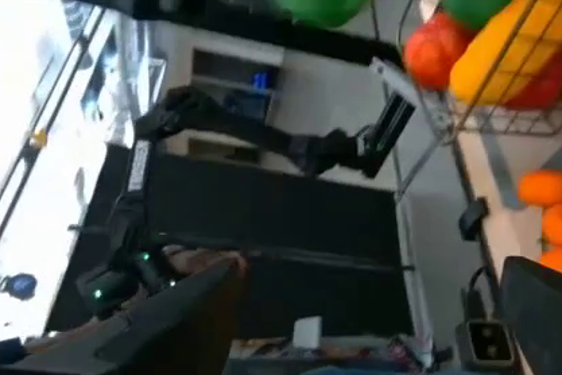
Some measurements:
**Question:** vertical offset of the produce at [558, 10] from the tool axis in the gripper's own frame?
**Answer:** It's 7.4 centimetres up.

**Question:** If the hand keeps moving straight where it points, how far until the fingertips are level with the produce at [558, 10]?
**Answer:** It's 23.8 centimetres.

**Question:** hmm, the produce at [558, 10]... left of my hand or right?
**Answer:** Right, as far as I can tell.

